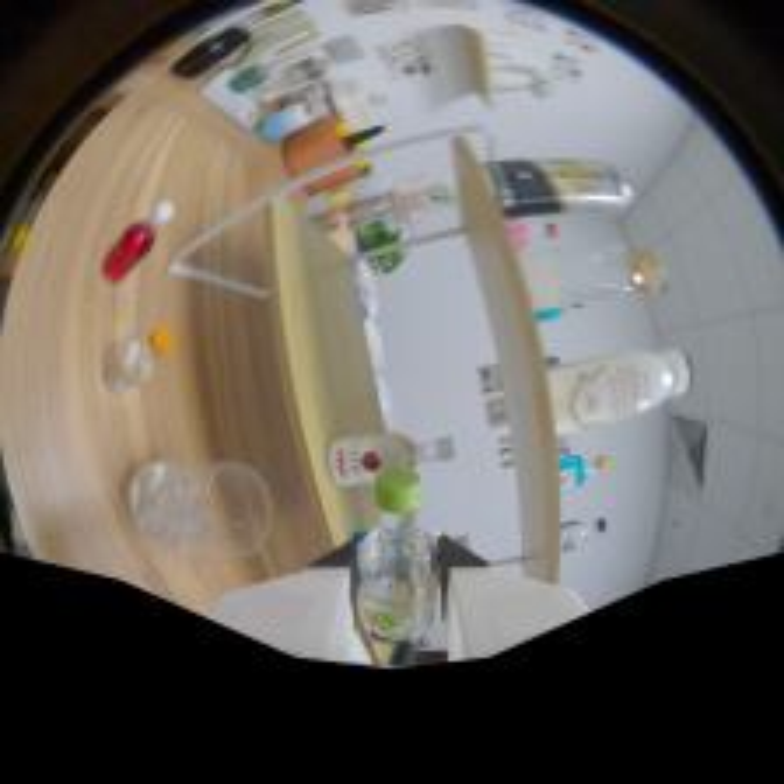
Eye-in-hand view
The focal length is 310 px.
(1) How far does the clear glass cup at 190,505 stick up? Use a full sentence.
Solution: As it sits, the clear glass cup at 190,505 is 0.138 metres tall.
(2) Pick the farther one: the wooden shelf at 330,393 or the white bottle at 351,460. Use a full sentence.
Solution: Checking the wooden shelf at 330,393 against the white bottle at 351,460, the farther from the camera turns out to be the wooden shelf.
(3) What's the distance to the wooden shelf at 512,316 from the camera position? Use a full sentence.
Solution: Seen from the camera, the wooden shelf at 512,316 lies at a depth of 0.194 metres.
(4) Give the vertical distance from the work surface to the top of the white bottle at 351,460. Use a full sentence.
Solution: The top of the white bottle at 351,460 is 0.251 metres above the work surface.
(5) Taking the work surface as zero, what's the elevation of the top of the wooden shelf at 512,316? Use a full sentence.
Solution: The top of the wooden shelf at 512,316 is 0.323 metres above the work surface.
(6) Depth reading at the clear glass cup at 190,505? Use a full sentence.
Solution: In camera coordinates, the clear glass cup at 190,505 has a depth of 0.139 metres.
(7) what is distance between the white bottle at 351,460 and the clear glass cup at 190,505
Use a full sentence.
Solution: The white bottle at 351,460 and the clear glass cup at 190,505 are 0.122 metres apart.
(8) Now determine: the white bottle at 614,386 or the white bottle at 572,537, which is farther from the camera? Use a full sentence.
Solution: Between the white bottle at 614,386 and the white bottle at 572,537, the greater distance from the camera belongs to the white bottle at 572,537.
